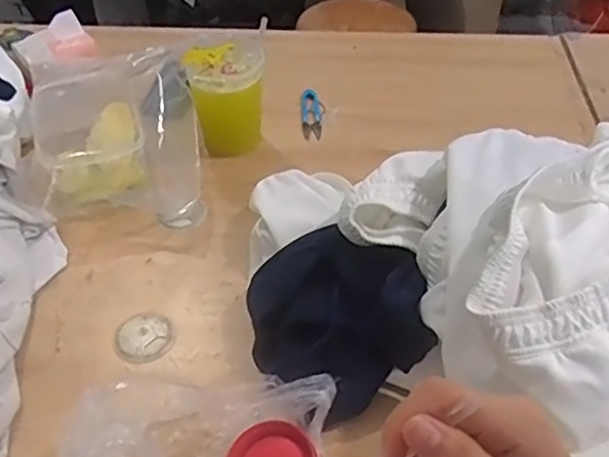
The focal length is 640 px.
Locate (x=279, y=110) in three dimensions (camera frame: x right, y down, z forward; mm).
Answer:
(-40, -187, 1012)

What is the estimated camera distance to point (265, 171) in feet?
2.960

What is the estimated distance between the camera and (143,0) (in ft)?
7.424

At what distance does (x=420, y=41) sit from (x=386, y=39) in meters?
0.061

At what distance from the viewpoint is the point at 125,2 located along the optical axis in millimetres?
2242

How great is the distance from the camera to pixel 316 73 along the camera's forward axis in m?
1.086

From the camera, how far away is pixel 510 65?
1074mm

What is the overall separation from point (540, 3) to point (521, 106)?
1.618 meters

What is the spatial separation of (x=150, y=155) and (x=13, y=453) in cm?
39.7

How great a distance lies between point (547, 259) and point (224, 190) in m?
0.464

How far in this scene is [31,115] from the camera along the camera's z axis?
89.8 cm

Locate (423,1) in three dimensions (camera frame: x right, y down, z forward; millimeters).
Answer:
(309, -588, 1662)

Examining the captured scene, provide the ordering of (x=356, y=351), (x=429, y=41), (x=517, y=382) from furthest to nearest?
1. (x=429, y=41)
2. (x=356, y=351)
3. (x=517, y=382)

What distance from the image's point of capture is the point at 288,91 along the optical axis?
105.4cm

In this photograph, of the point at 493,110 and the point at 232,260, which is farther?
the point at 493,110

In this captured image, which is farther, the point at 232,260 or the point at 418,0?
the point at 418,0

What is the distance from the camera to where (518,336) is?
0.514 metres

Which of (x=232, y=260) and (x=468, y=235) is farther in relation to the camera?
(x=232, y=260)

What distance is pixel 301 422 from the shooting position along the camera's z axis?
606mm

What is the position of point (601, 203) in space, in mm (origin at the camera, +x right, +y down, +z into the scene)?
(271, -23, 586)

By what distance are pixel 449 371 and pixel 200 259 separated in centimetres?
35.7

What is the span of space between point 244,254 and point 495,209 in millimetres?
342

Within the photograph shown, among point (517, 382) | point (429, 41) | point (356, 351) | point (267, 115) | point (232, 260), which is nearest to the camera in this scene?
point (517, 382)
